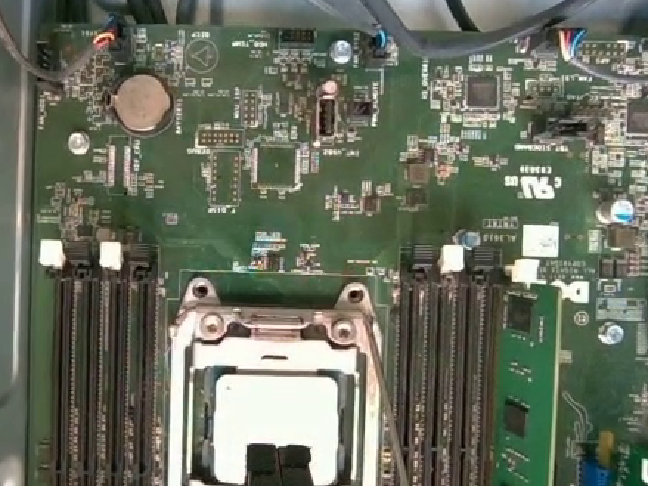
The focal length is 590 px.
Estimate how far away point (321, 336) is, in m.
0.207
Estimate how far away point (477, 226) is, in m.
0.211
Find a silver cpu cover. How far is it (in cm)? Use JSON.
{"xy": [260, 375], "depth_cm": 20.5}
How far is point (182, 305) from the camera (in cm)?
21.1
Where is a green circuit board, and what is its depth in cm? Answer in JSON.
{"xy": [507, 148], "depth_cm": 21.1}
